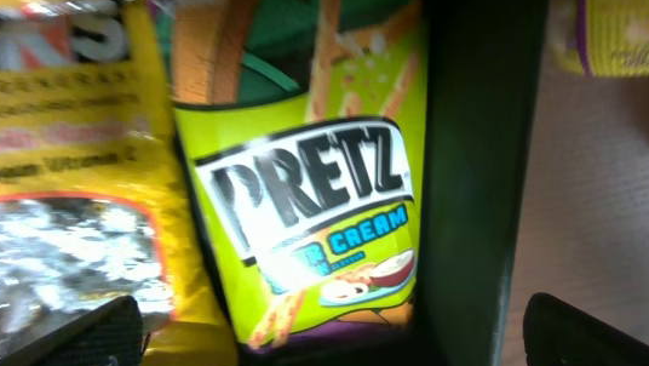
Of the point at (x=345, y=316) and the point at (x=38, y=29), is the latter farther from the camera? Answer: Nope
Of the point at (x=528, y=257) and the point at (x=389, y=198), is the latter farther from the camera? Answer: Nope
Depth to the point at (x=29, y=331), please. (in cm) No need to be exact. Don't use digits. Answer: Thirteen centimetres
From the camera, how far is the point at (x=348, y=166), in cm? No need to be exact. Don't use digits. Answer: Twelve centimetres
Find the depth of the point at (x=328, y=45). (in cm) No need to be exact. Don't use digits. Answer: Eleven centimetres
